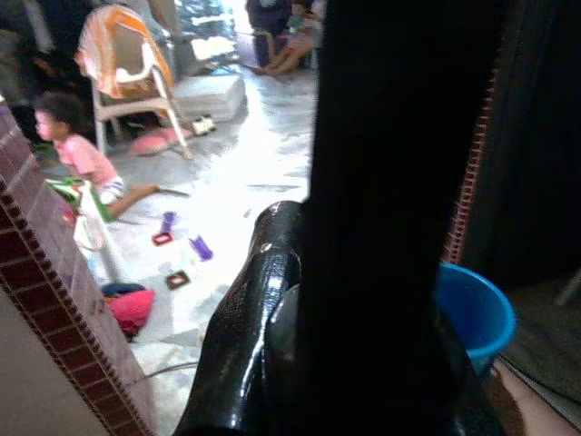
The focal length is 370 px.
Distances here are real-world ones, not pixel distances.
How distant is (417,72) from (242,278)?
0.05 meters

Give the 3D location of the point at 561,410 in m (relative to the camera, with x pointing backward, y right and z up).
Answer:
(-0.819, 0.587, -0.426)

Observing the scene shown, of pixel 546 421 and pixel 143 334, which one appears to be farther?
pixel 143 334

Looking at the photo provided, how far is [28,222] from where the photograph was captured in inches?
19.83

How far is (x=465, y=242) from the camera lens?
0.94m

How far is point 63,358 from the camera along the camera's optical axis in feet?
2.04

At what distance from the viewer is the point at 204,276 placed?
4.090ft

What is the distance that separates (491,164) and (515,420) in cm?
57.0

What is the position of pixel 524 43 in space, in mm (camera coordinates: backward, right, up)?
(-732, 454, 347)

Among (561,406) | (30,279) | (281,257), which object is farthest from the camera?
(561,406)

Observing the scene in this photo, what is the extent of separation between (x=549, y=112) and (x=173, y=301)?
1.13 m

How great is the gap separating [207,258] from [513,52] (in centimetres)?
106.8

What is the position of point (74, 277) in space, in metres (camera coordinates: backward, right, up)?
(-0.629, -0.380, -0.103)

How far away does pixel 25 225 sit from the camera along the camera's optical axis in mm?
499

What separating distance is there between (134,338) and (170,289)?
19.6 cm

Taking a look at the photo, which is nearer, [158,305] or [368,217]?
[368,217]

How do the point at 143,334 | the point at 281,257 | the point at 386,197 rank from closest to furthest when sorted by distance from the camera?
the point at 386,197, the point at 281,257, the point at 143,334

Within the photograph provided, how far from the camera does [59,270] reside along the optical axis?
22.31 inches

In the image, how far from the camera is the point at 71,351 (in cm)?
62.0

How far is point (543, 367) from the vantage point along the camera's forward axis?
898 mm

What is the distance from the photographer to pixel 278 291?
0.07 m

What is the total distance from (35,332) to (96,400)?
20.5 centimetres

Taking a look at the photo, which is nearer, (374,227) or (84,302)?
(374,227)
